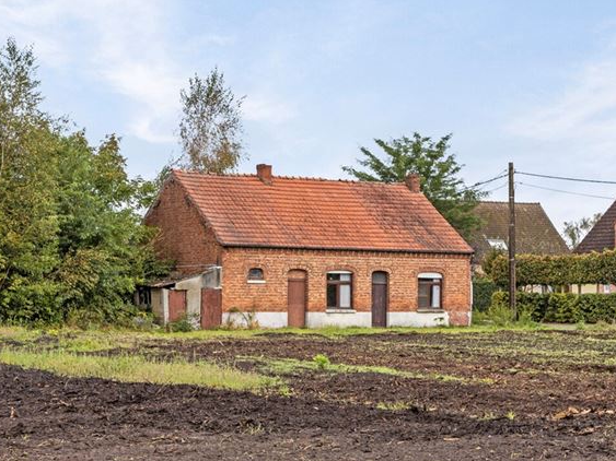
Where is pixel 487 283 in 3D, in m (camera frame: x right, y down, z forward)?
(7.87, 2.35, 44.27)

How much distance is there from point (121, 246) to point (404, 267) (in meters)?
10.9

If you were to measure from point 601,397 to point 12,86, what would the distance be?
25975mm

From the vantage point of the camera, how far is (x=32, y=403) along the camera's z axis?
11.1 meters

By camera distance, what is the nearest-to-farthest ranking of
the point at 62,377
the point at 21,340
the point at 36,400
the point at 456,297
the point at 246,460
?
the point at 246,460 → the point at 36,400 → the point at 62,377 → the point at 21,340 → the point at 456,297

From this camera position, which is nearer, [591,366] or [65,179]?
[591,366]

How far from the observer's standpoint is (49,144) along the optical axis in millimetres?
33269

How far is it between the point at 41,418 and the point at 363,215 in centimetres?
3059

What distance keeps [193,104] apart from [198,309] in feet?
59.4

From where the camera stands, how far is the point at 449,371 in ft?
52.5

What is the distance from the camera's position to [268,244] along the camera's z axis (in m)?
35.6

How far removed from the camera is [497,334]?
31.1 meters

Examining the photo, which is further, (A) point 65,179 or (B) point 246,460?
(A) point 65,179

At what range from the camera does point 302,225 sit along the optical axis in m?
37.6

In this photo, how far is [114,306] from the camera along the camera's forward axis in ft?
112

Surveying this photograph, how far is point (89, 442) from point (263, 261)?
27.6 metres

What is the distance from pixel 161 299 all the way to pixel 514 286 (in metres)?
13.3

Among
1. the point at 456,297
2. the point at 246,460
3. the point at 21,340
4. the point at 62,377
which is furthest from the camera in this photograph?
the point at 456,297

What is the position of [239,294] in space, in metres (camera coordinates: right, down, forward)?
(-2.42, 2.25, 35.10)

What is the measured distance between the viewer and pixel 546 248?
6313cm

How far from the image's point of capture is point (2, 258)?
1247 inches

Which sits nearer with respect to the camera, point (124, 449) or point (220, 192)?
point (124, 449)

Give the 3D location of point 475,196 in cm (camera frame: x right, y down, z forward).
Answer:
(900, -183, 5449)
